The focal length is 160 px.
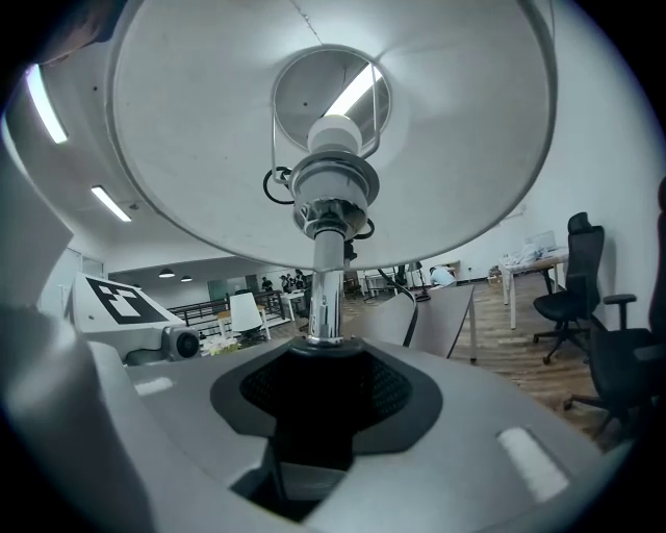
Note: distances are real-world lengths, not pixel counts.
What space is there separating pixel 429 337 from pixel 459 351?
1307mm

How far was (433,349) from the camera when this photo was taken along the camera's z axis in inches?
20.91

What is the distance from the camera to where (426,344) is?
591mm

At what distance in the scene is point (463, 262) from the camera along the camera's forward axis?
3644 millimetres

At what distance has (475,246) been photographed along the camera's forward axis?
3350 mm

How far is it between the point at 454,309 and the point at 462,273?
4087 mm

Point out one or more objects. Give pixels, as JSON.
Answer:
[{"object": "stem", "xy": [325, 287]}]

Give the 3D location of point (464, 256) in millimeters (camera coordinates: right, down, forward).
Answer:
(3669, -170, 3600)

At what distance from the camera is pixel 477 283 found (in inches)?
127.13

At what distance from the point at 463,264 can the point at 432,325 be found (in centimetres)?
428.5

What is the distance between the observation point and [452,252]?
12.606 ft

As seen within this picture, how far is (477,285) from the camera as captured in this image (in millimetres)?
3088

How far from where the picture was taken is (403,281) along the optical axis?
4730 mm

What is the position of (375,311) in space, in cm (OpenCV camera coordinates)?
(36.9, 41.7, 128.2)
